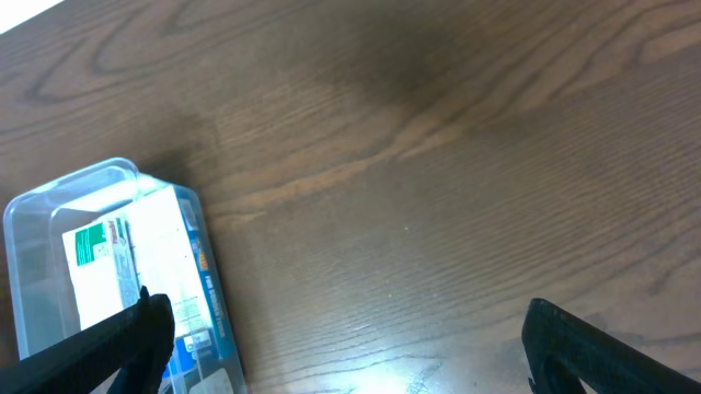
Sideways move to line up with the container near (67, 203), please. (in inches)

left 10.1 in

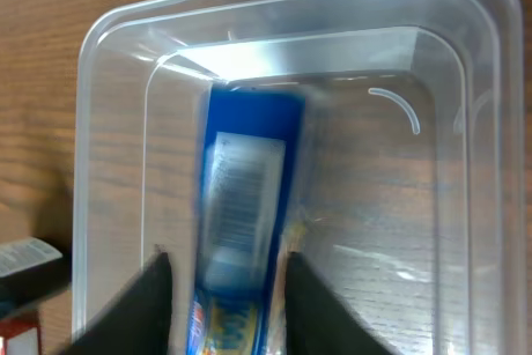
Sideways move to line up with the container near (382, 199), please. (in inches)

right 2.9 in

